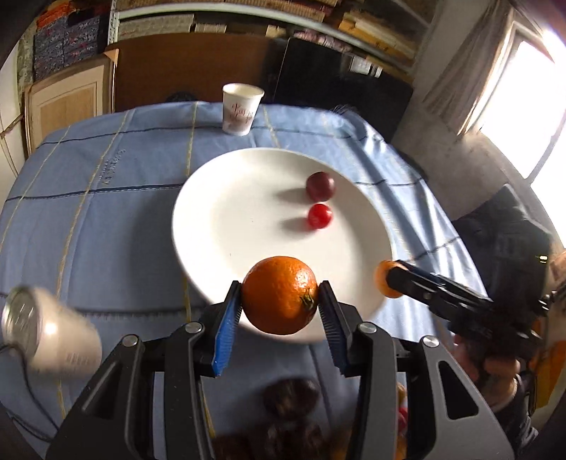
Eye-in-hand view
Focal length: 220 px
**which one is shorter in length in real life, the paper cup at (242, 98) or the tangerine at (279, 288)?**
the tangerine

**I need to know whether the red cherry tomato at (319, 218) is too wide for fingers that open to 0.06 m. Is it? Yes or no?**
no

**Along the camera's depth axis, is the tangerine closer or farther than the red cherry tomato at (319, 218)?**
closer

**Going by the picture alone, is the red cherry tomato at (319, 218) up or down from the paper cup? One word.**
down

**What depth direction, closer to the camera or farther from it, takes the tangerine to the white oval plate at (240, 211)?**
farther

**If the paper cup is the reference, is the tangerine farther from the camera or closer?**
closer

